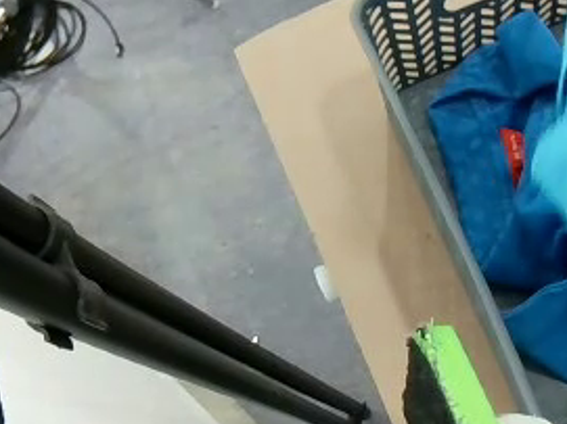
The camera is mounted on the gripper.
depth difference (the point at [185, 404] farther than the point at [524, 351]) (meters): 0.82
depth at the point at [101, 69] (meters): 1.74
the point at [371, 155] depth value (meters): 0.57
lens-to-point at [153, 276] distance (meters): 1.55
